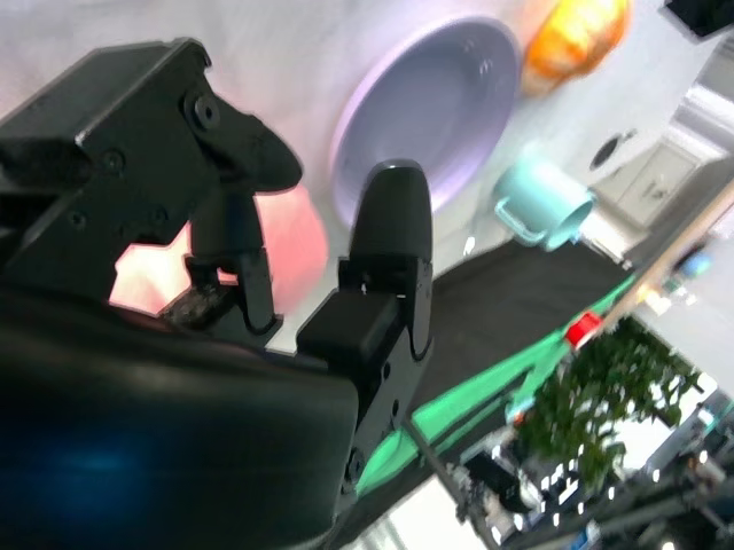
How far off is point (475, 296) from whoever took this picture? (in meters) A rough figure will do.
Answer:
~0.97 meters
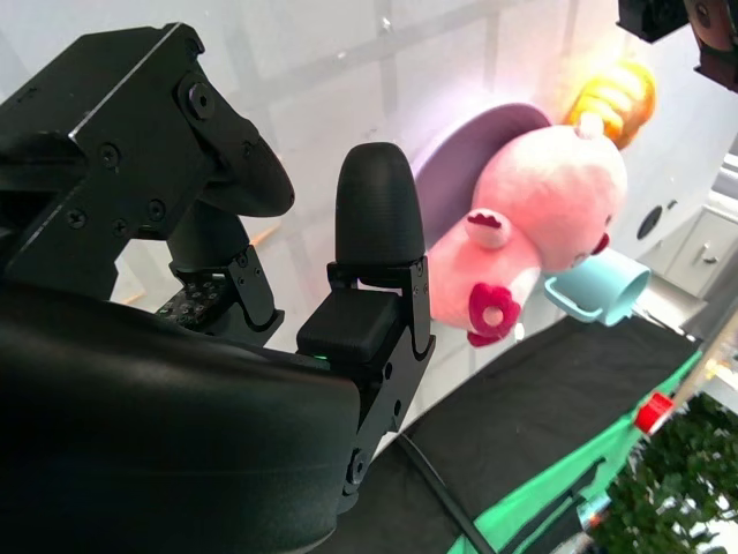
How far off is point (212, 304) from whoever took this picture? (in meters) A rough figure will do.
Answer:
~0.13 meters
